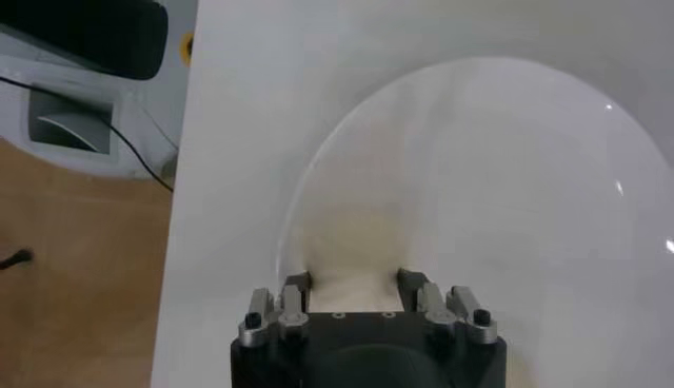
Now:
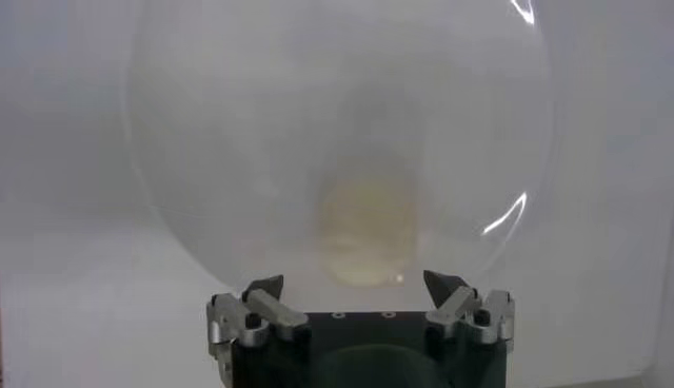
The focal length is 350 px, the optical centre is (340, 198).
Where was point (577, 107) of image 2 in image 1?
out of view
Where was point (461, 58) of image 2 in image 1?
[590, 224]
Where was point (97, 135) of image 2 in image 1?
[244, 285]
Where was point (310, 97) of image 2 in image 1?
[436, 259]
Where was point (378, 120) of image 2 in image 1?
[500, 283]
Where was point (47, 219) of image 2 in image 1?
[193, 358]
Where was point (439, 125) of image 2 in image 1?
[563, 290]
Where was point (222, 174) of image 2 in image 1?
hidden
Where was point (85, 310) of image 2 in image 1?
out of view
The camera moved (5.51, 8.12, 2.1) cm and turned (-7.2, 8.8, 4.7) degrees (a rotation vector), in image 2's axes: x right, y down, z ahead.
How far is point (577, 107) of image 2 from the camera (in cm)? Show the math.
Same point in image 1: out of view, so can't triangulate
Depth by eye ≈ 31.6 cm
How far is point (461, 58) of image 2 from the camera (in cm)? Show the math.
Same point in image 1: (590, 224)
Lens distortion: small
With the camera's turn undone = (590, 224) rotated by (7.2, -8.8, -4.7) degrees = (516, 163)
Parallax in y = 163 - 58 = 105 px
Pixels from centre = 163 - 198 = -35 px
Depth = (focal length · move down - pixels from centre · move ahead) / parallax = (350 · 8.12 - (-35) · 2.1) / 105 = (2842 - (-73.5)) / 105 = 2915.5 / 105 = 27.8 cm
